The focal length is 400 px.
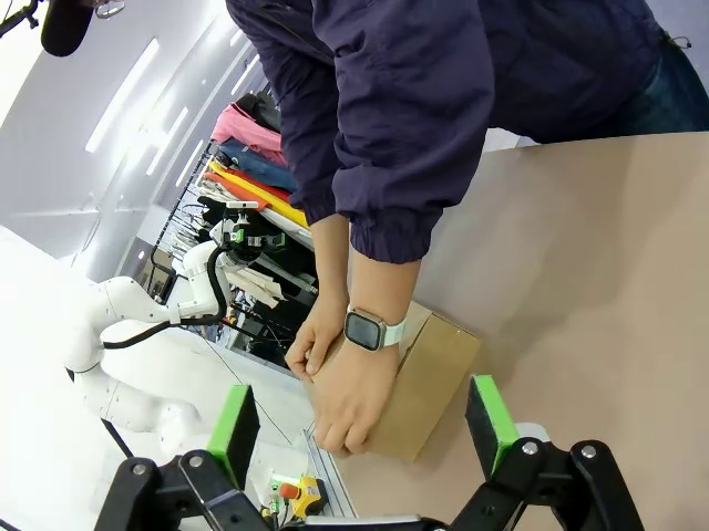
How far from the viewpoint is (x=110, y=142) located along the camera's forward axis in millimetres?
3197

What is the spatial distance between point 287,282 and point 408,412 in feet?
6.091

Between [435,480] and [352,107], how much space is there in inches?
15.67

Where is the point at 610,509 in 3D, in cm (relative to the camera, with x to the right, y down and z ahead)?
(6.4, 5.9, 7.3)

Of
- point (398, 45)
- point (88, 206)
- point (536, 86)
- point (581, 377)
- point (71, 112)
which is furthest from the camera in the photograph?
point (88, 206)

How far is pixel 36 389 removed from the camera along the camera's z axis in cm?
170.4

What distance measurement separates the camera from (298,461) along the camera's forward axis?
38.09 inches

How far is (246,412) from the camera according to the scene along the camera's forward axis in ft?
0.438

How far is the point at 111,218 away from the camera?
437.0cm

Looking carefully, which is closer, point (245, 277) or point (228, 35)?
point (245, 277)

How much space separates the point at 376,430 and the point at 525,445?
348 mm

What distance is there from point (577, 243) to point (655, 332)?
149 mm

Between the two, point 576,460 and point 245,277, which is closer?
point 576,460

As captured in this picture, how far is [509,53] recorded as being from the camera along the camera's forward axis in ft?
1.217

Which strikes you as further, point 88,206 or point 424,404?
point 88,206

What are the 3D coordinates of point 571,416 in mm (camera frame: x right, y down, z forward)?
(193, 127, 307)

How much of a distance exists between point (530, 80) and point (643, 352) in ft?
1.052

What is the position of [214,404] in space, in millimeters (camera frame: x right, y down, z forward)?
(-725, 675, 1927)

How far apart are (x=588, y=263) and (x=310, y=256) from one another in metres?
1.877

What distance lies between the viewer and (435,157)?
304mm

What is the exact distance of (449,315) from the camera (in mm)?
552

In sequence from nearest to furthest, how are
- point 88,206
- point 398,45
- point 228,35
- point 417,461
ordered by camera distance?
point 398,45 → point 417,461 → point 88,206 → point 228,35

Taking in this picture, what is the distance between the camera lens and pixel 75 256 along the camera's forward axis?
12.103 ft
